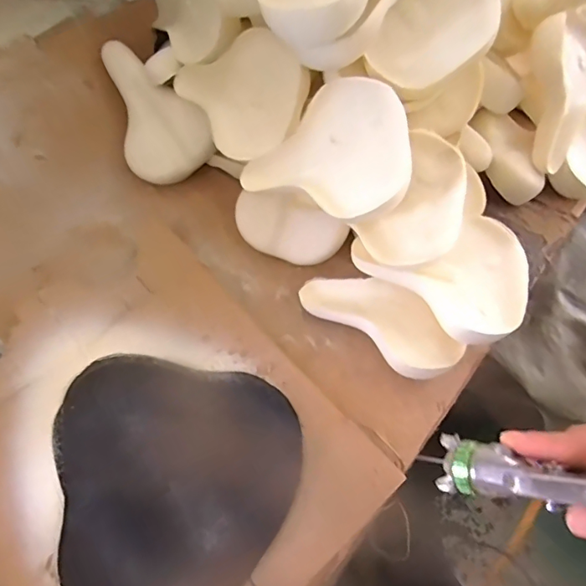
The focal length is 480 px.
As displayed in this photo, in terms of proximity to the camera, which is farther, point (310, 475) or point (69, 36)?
point (69, 36)

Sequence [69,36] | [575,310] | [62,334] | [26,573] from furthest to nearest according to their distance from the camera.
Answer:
[575,310] > [69,36] > [62,334] > [26,573]

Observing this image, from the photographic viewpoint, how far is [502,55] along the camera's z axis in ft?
3.368

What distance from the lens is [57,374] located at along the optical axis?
0.745 m

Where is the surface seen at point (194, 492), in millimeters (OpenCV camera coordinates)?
(-135, 274, 664)

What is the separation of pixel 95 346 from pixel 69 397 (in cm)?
8.4

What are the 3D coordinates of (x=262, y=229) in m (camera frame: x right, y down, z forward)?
(-0.053, -0.109, 0.833)

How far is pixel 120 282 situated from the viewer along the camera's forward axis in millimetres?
831

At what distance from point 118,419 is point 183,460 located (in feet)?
0.384

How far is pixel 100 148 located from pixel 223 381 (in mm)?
505

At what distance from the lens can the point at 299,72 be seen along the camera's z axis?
0.709 metres

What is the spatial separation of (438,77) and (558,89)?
0.242m

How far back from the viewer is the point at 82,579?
623 millimetres

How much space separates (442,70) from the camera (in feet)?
2.442

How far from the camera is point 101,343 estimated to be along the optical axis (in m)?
0.774

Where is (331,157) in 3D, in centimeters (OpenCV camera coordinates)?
(5.5, -19.4, 69.6)

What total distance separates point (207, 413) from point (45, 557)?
269mm

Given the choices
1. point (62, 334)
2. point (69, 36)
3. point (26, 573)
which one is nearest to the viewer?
point (26, 573)

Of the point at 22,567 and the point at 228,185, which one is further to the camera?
the point at 228,185

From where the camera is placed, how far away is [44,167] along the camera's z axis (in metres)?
0.841

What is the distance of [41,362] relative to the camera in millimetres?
752

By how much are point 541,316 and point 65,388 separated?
38.76 inches

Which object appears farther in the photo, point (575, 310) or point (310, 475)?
point (575, 310)
